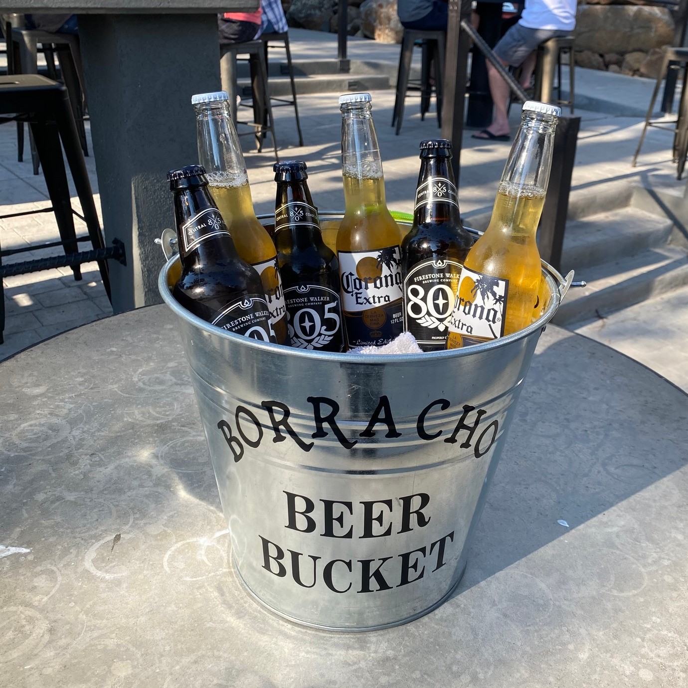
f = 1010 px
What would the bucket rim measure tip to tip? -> 9.4 inches
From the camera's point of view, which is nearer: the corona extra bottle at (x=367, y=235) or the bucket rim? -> The bucket rim
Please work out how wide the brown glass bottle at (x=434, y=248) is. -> 2.1 inches
